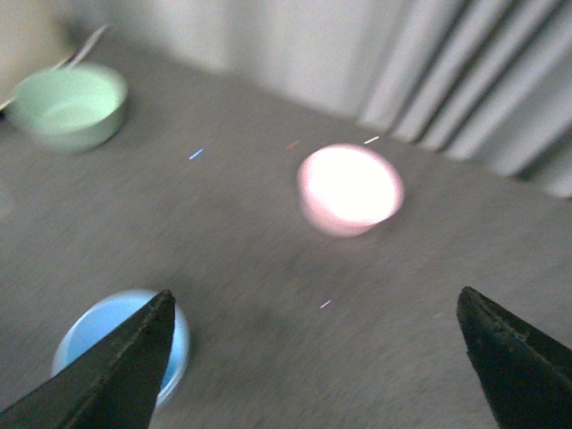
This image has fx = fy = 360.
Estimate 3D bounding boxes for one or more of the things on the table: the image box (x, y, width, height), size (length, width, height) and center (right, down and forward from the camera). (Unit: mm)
pink bowl: [298, 144, 106, 93], [169, 123, 48], [94, -29, 452] mm

